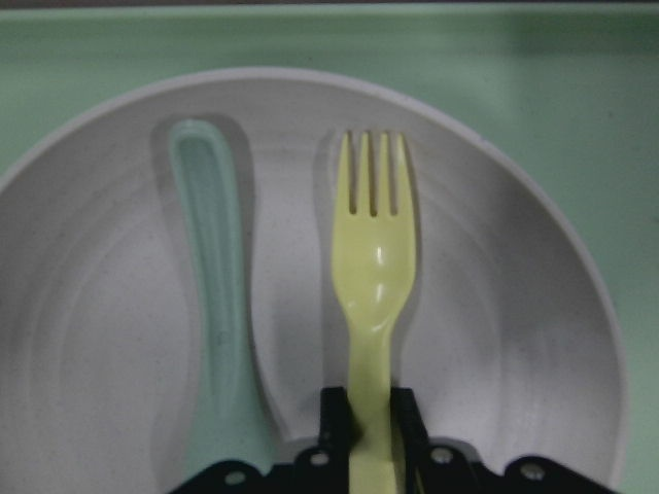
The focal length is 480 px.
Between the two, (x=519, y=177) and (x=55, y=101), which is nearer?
(x=519, y=177)

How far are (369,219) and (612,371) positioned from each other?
0.260 feet

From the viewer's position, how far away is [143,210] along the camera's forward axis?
14.5 centimetres

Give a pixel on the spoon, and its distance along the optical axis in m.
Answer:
(217, 308), 0.147 m

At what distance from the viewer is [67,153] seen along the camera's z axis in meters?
0.126

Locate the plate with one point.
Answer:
[494, 308]

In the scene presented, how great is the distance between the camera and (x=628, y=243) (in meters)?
0.154

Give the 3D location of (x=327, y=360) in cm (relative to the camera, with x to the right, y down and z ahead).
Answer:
(-0.1, 3.6, 15.4)

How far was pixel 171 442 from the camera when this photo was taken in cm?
15.7

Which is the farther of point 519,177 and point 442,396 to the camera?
point 442,396

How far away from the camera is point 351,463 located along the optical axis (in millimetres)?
150

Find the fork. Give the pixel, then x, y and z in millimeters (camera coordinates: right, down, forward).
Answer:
[375,269], at (13, 6, 144)

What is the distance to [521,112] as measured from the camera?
0.481 feet

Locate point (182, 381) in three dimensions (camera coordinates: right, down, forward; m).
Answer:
(-0.048, 0.043, 0.155)

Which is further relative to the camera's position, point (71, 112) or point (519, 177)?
point (71, 112)

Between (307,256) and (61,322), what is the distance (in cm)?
8.0

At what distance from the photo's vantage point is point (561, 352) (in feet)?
0.467

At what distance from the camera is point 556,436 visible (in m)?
0.149

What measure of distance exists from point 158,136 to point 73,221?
37 millimetres

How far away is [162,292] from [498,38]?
5.08 inches
